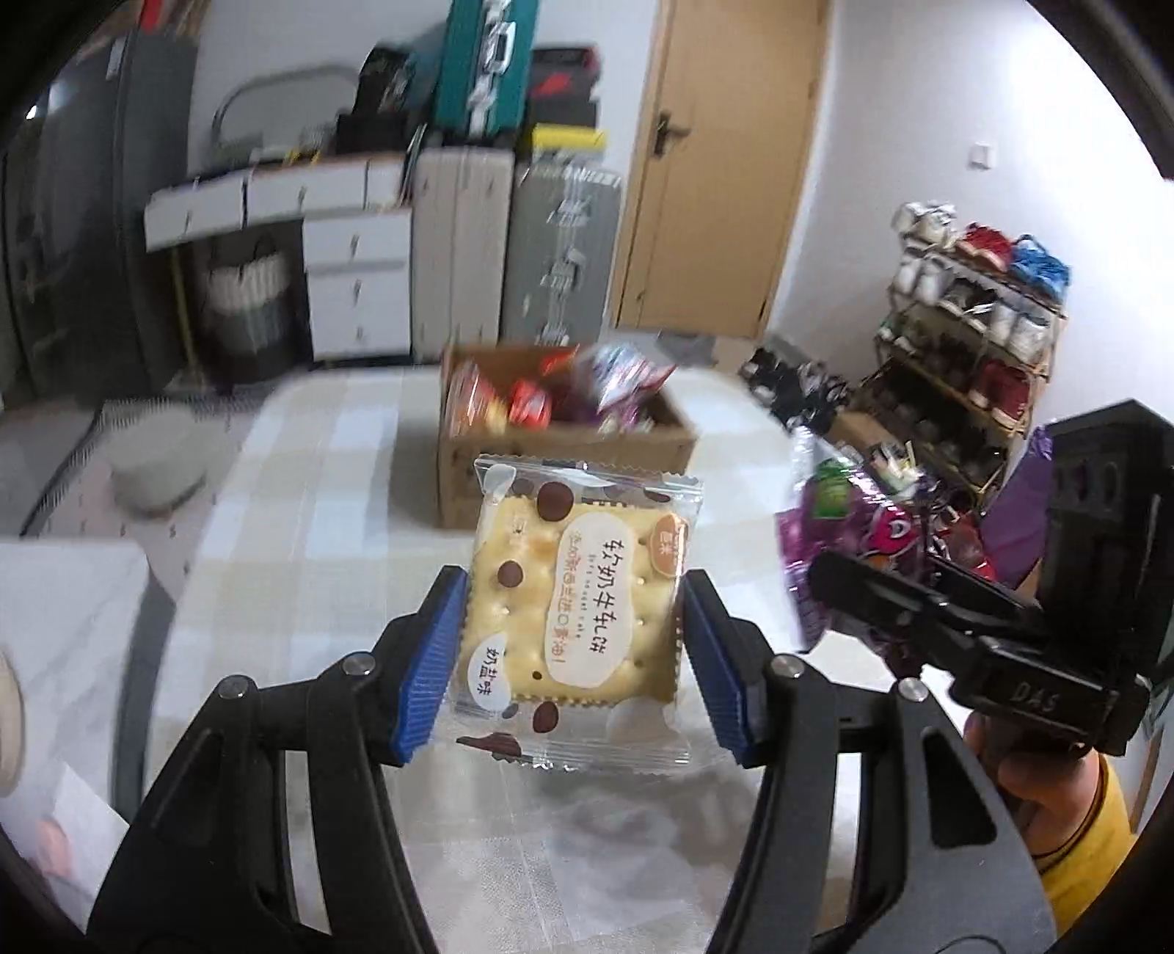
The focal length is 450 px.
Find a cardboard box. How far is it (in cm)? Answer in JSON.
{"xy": [666, 448], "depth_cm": 40.9}
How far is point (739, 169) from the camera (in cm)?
198.9
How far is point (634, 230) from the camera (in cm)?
208.7
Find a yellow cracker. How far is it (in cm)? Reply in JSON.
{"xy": [519, 534], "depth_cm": 12.7}
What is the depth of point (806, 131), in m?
1.893
